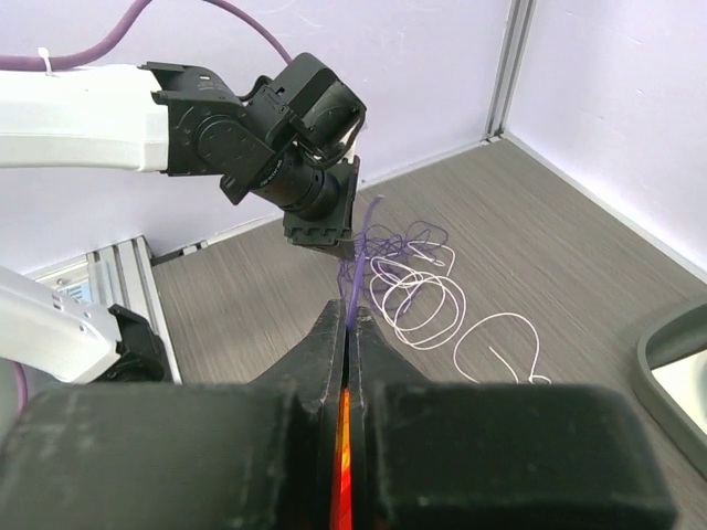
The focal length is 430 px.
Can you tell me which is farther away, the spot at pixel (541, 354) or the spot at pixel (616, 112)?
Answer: When the spot at pixel (541, 354) and the spot at pixel (616, 112) are compared by camera distance, the farther is the spot at pixel (616, 112).
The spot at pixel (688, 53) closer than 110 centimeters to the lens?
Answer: Yep.
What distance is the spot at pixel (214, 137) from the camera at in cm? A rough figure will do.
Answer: The camera is separated from the spot at pixel (214, 137) by 30 centimeters.
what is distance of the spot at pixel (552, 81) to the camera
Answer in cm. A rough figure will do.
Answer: The range from the camera to the spot at pixel (552, 81) is 76 centimeters.
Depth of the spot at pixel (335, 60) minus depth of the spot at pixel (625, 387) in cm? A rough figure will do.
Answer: Along the optical axis, the spot at pixel (335, 60) lies beyond the spot at pixel (625, 387) by 15 centimeters.
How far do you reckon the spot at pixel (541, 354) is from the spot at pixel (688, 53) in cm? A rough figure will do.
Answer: The distance of the spot at pixel (541, 354) from the spot at pixel (688, 53) is about 44 centimeters.
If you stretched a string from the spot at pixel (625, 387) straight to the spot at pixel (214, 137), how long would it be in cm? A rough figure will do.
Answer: As the crow flies, the spot at pixel (625, 387) to the spot at pixel (214, 137) is 53 centimeters.
